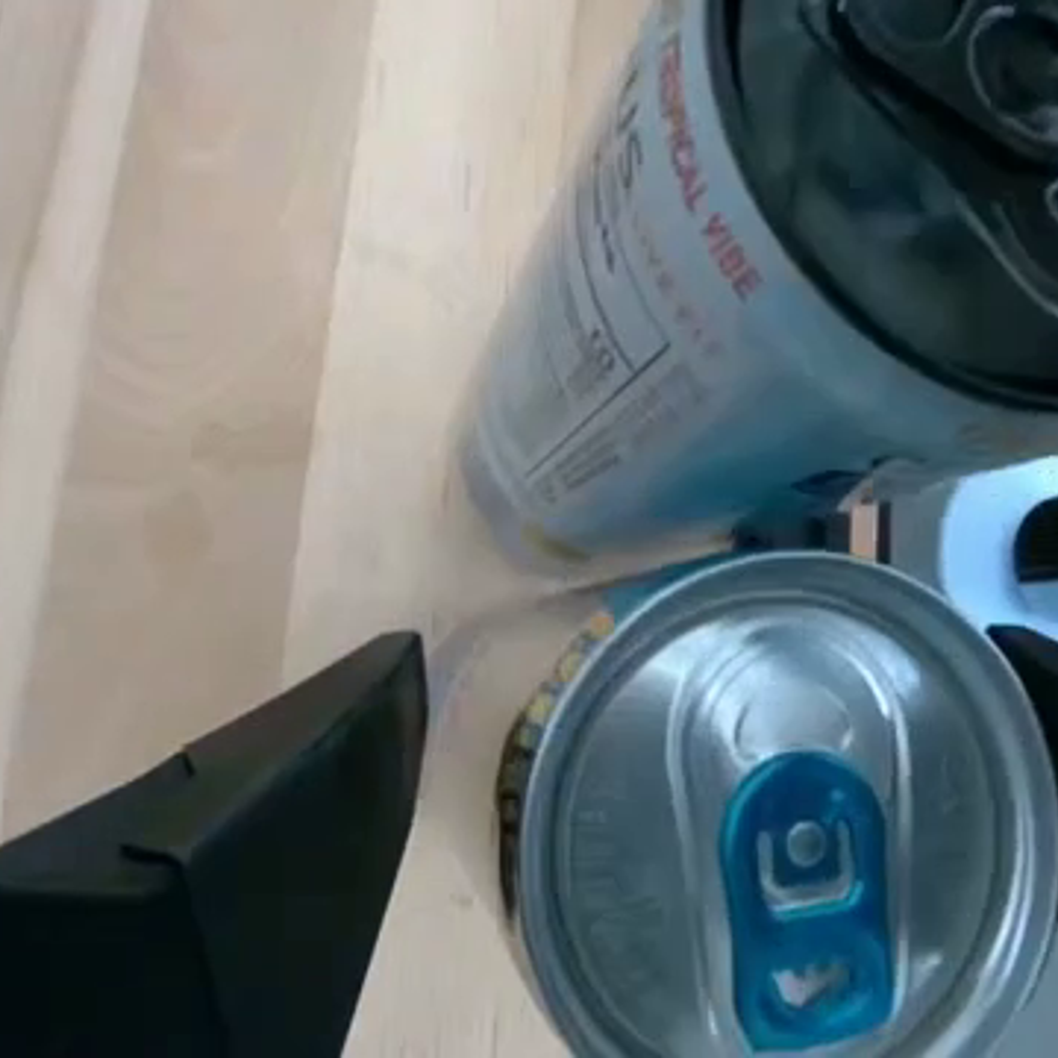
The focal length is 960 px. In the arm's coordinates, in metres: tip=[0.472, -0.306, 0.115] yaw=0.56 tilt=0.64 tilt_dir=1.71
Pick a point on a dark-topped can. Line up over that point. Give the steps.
Dark-topped can: pixel (909, 204)
Spot straight below the gripper: (699, 687)
Error right in the picture: about -0.003 m
Error up in the picture: about 0.033 m
Picture right, in the arm's axes = (cos(yaw), sin(yaw)) = (cos(0.56), sin(0.56)) = (0.847, 0.531)
Picture up, in the arm's axes = (-sin(yaw), cos(yaw)) = (-0.531, 0.847)
Move = error right * picture right + error up * picture up = -0.003 * (0.847, 0.531) + 0.033 * (-0.531, 0.847) = (-0.020, 0.026) m
Goal = tip + move = (0.472, -0.306) + (-0.020, 0.026) = (0.452, -0.280) m
Length of the move = sqrt((-0.020)^2 + 0.026^2) = 0.033 m
Lined up before the move (within 0.02 m)? 0.033 >= 0.02, so no
